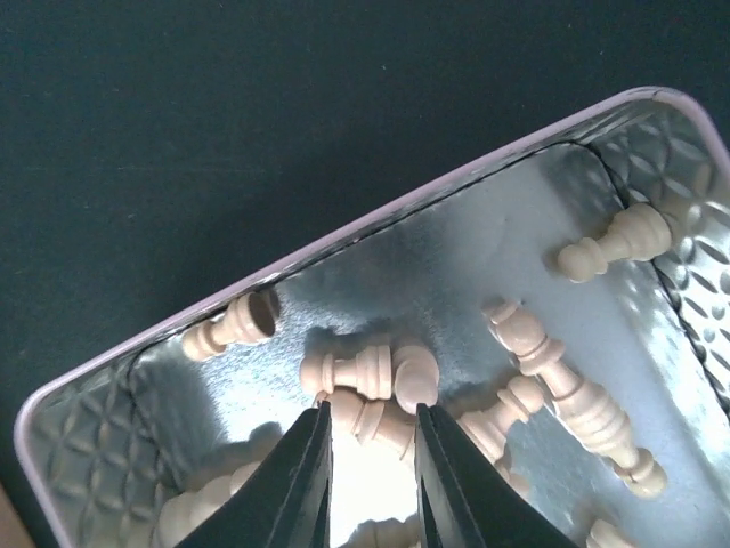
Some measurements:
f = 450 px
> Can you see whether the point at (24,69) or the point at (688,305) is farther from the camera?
Farther: the point at (24,69)
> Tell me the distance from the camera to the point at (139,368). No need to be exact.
Estimated at 148 mm.
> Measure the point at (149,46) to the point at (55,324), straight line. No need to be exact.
Estimated: 101 mm.
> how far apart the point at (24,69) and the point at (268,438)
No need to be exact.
Best guess: 150 mm.
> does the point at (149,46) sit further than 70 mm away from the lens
Yep
